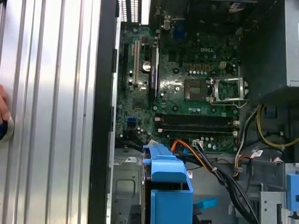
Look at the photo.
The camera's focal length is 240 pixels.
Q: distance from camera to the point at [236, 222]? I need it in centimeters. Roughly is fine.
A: 45 centimeters
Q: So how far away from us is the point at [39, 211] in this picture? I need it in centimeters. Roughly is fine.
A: 44 centimeters
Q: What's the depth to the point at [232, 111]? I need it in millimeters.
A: 461 millimeters
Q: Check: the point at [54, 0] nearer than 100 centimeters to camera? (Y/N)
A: Y
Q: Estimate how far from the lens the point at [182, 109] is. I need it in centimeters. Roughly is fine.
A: 46 centimeters
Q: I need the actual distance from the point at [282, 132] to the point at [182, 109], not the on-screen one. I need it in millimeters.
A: 205 millimeters
